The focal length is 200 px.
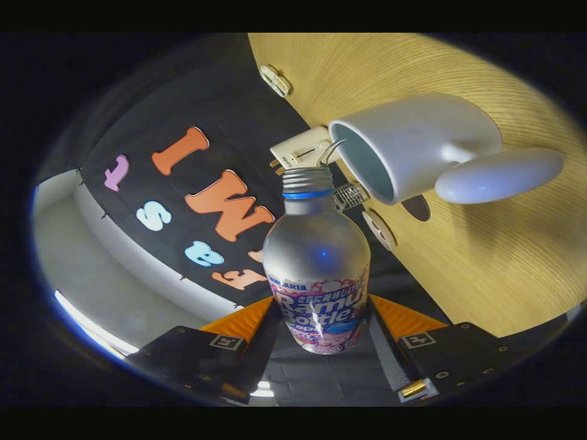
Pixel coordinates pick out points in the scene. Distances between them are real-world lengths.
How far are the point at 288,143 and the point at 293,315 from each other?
0.458 metres

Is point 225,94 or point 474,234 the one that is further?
point 225,94

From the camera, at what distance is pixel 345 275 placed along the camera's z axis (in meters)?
0.099

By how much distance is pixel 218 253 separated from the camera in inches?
44.98

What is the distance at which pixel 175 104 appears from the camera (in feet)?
1.866

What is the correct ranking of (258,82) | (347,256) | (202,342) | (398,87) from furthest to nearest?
(258,82) → (398,87) → (347,256) → (202,342)

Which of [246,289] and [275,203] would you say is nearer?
[275,203]

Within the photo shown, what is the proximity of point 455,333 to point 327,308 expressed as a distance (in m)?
0.075

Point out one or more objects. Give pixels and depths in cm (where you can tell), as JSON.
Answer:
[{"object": "beige clip", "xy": [276, 80]}, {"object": "dark round coaster", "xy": [417, 206]}, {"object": "silver bottle", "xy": [317, 257], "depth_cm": 9.7}, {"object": "wooden table", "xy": [500, 257]}, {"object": "round disc", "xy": [378, 229]}, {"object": "pale floor strip", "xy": [103, 280]}]

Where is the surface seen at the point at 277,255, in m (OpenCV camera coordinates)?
(-0.009, 0.021, 0.104)

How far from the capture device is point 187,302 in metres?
1.893

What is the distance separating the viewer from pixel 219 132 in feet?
2.262

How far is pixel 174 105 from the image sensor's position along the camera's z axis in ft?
1.877

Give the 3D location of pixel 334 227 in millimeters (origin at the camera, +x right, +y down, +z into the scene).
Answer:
(22, 4, 103)

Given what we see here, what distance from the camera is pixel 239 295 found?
1485 mm

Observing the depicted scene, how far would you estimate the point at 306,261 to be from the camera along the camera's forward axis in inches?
3.83

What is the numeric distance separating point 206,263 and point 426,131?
1.327m

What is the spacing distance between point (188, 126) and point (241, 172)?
343 millimetres
